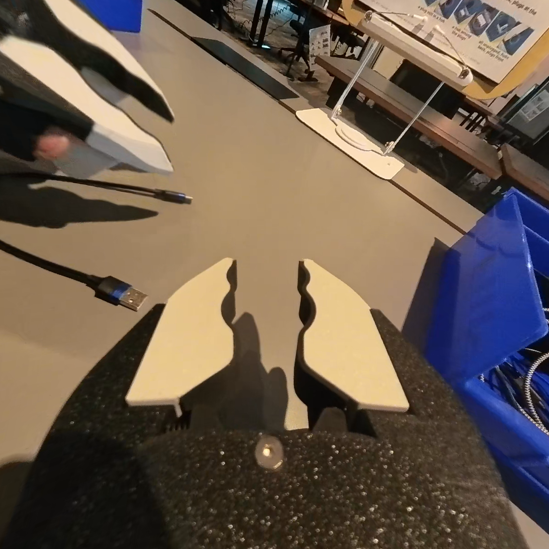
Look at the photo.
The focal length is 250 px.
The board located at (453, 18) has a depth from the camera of 40.9 centimeters.
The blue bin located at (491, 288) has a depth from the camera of 20.5 centimeters.
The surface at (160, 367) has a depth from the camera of 6.7 centimeters.
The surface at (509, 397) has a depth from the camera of 23.4 centimeters.
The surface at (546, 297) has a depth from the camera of 24.0 centimeters.
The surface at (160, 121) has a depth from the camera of 30.6 centimeters.
